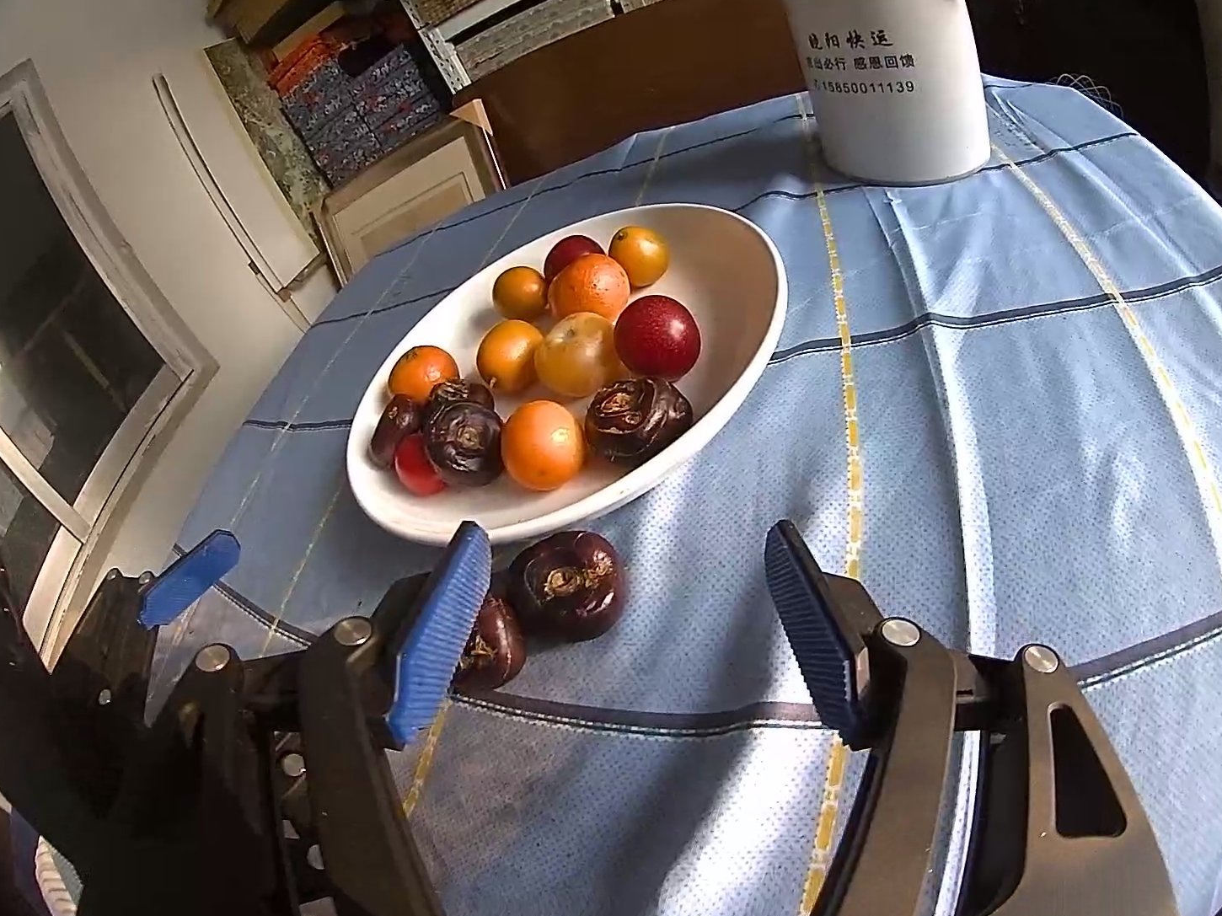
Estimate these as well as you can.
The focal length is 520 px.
Prompt: Which is nearer the right edge of the frame, the orange at pixel <544, 452> or the white thermos jug at pixel <876, 11>?
Response: the white thermos jug

Prompt: Scanning the photo from the right edge inward, does the orange at pixel <544, 452> show up later than the white thermos jug at pixel <876, 11>?
Response: yes

Prompt: If the photo is revealed on screen with an upward wipe, which of the white thermos jug at pixel <876, 11> or the orange at pixel <544, 452> shows up first?
Response: the orange

